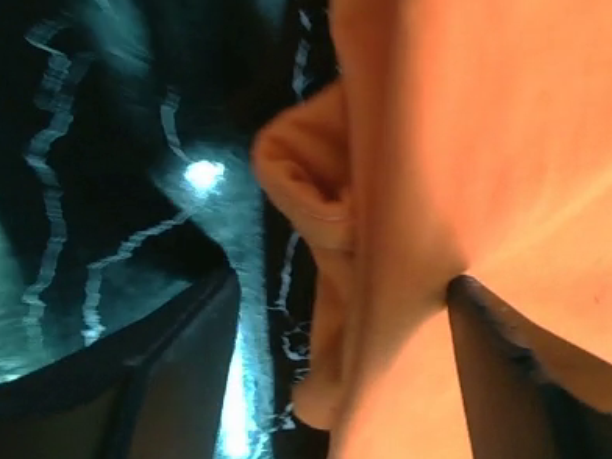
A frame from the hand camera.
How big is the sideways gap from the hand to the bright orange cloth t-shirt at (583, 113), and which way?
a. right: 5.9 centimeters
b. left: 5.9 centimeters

a

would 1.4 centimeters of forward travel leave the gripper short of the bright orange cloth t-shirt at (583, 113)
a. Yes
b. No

a

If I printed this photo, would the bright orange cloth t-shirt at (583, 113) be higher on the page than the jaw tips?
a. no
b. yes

b

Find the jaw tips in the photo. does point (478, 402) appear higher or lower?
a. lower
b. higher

a

